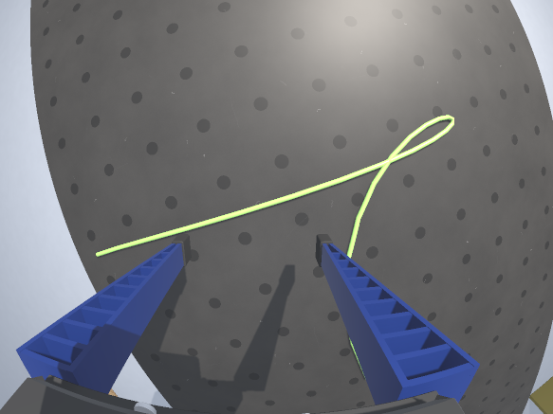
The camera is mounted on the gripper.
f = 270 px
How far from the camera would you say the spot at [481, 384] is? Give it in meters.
It's 0.255 m away.
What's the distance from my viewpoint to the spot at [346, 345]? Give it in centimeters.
Roughly 23.5 cm.
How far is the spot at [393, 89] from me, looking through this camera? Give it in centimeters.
It's roughly 19.5 cm from the lens.
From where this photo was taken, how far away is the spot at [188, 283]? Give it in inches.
I'd estimate 8.8 in.
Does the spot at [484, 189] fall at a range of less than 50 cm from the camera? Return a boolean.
True
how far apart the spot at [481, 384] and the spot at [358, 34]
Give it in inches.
Estimated: 18.2 in.
